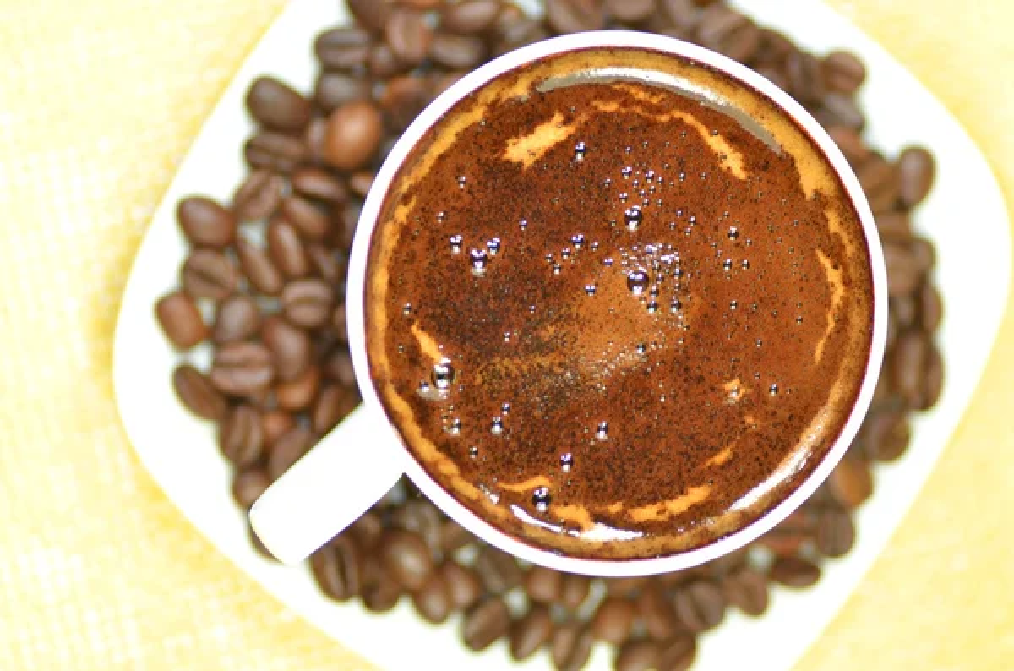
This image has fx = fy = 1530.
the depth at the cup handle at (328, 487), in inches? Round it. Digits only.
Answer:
9
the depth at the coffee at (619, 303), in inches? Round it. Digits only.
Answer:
9
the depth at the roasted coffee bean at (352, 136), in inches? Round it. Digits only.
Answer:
10
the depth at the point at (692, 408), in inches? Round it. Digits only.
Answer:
9
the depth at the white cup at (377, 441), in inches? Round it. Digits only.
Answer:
9
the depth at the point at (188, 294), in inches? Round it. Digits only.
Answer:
10
